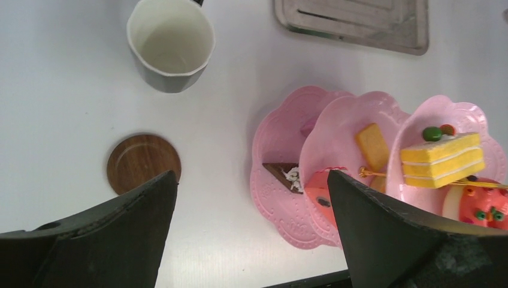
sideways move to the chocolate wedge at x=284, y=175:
right by 4.5 centimeters
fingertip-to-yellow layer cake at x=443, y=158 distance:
16.0 centimeters
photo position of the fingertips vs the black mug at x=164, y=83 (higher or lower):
lower
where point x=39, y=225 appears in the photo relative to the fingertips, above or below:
below
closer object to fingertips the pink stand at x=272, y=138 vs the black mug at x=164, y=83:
the black mug
